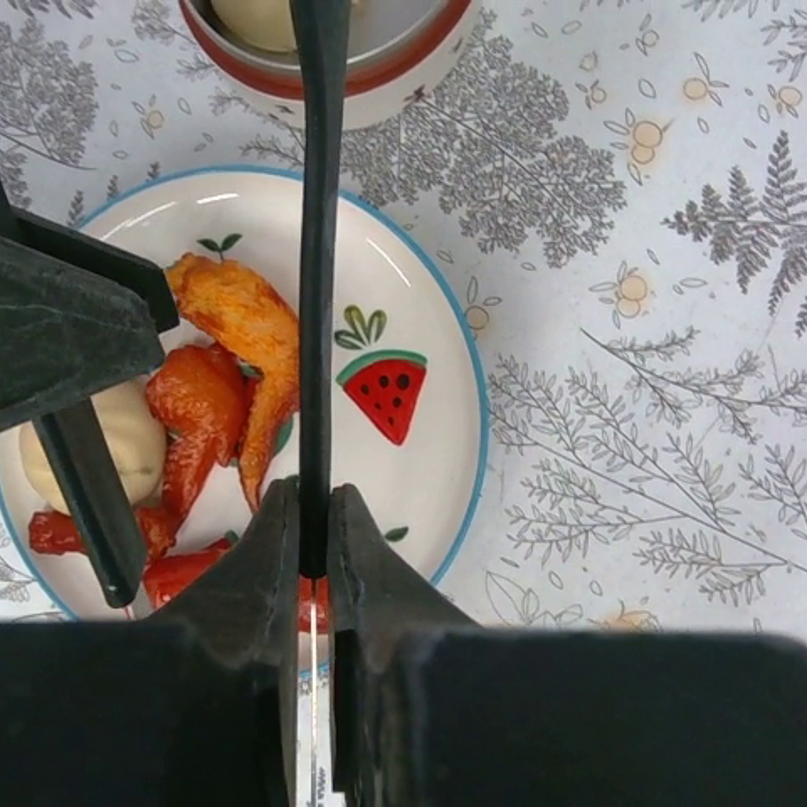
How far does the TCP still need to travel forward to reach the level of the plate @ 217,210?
17.1 centimeters

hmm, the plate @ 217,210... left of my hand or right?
Left

